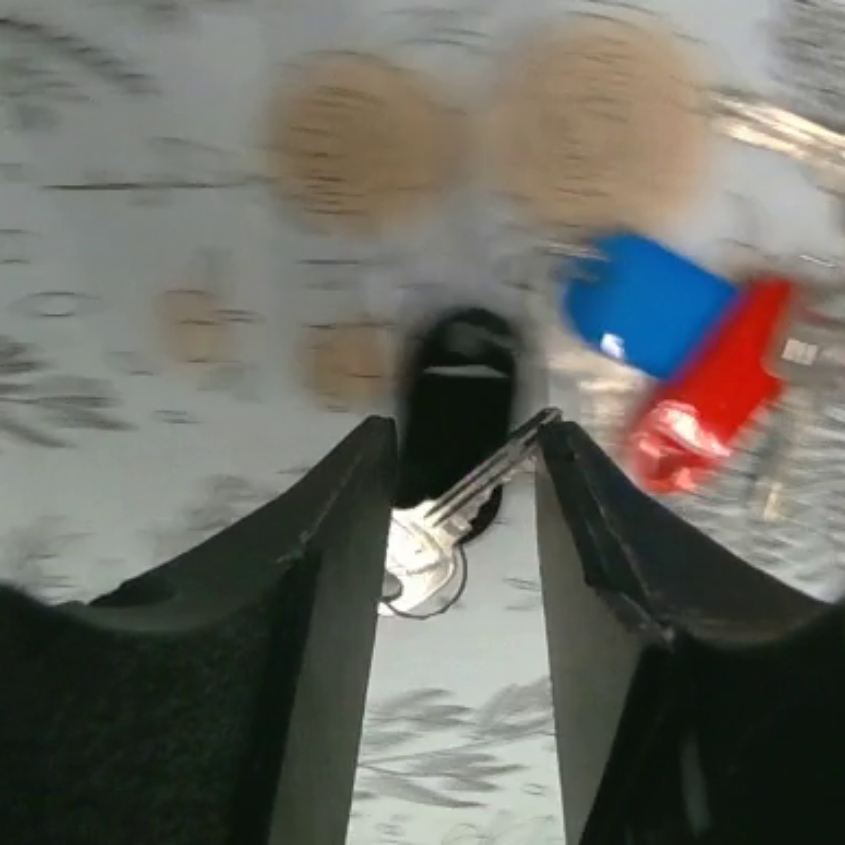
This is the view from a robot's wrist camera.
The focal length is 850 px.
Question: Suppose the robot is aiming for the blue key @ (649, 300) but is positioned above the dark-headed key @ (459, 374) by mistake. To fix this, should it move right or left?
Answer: right

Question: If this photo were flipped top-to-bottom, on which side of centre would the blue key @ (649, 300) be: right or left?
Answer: right

